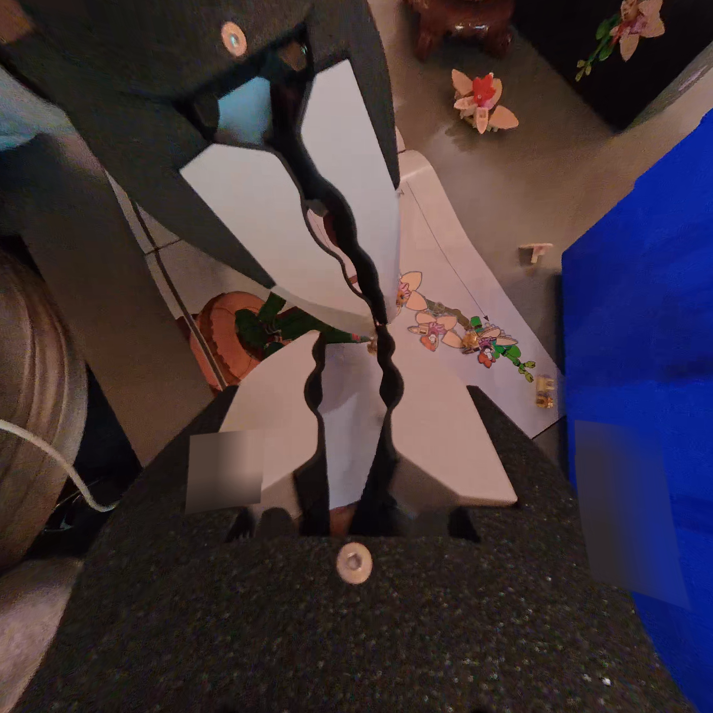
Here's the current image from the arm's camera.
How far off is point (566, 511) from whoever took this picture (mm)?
about 61 mm
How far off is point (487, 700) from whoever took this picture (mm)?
about 37 mm
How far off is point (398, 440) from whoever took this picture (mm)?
about 76 mm
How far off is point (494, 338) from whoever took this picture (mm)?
about 176 mm
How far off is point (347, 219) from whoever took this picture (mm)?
about 111 mm
